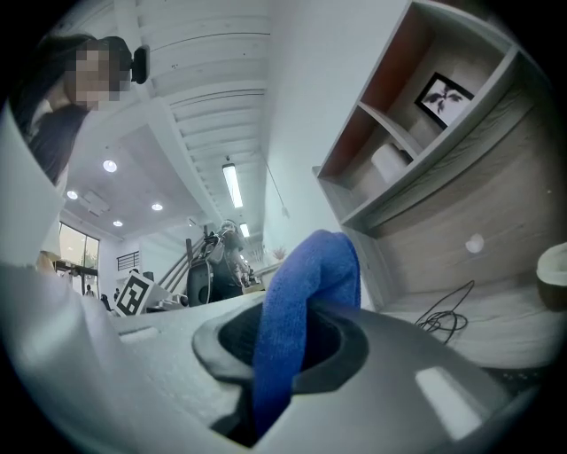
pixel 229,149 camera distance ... 1.88 metres
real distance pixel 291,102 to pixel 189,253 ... 4.47 metres
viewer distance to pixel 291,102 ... 0.80 metres
